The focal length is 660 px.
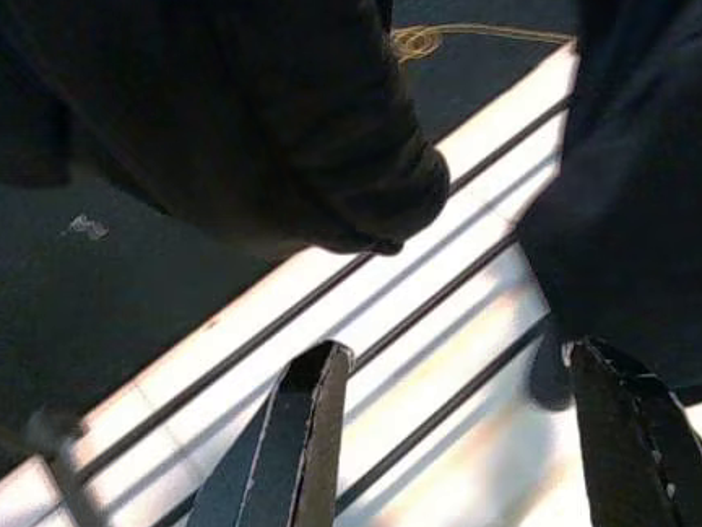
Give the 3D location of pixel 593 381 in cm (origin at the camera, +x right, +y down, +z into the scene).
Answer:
(3.7, 1.8, 9.7)

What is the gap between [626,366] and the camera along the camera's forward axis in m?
0.092

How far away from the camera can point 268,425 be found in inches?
3.28

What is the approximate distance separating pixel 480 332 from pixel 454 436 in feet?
0.464

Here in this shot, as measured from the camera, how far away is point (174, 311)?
36.19 inches

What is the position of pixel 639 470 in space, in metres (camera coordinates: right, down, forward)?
(0.035, 0.025, 0.076)

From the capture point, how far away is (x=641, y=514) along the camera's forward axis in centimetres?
7.5

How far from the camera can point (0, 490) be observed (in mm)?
828

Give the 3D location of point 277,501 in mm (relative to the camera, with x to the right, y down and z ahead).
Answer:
(-8, 26, 72)

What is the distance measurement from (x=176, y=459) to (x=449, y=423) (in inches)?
13.20

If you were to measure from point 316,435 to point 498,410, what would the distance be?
0.759m

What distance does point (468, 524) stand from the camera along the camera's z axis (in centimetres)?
73.4

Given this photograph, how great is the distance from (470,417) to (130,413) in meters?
0.428

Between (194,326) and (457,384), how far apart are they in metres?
0.362

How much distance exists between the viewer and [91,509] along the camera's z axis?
2.585ft

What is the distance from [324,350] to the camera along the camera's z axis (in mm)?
102

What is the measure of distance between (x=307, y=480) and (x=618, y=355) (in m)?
0.050

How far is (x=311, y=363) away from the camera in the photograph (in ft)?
0.321
